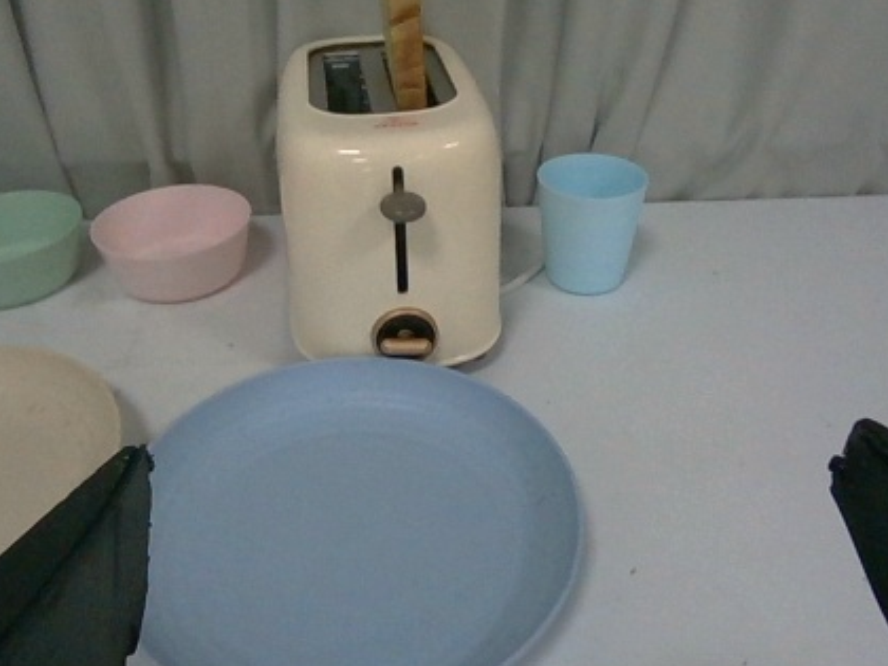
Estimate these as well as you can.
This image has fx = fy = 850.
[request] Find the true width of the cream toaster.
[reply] 0.127m
